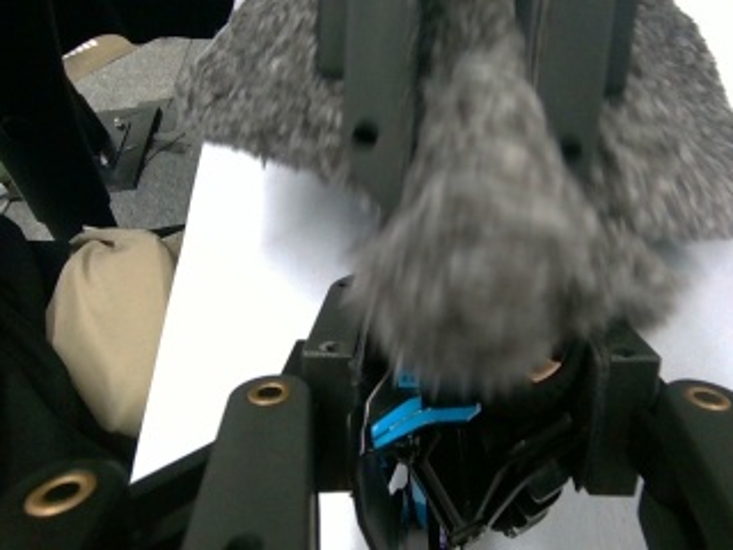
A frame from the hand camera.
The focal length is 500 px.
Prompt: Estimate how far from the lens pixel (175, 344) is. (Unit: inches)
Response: Looks like 6 in.

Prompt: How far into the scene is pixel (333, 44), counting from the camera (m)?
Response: I'd estimate 0.06 m.

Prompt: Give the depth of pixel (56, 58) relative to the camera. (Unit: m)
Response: I'd estimate 0.38 m.

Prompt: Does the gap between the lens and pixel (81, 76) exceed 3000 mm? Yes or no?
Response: no

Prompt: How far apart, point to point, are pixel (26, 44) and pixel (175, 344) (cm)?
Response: Estimated: 31 cm.

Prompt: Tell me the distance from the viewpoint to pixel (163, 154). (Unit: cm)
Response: About 127 cm from the camera.

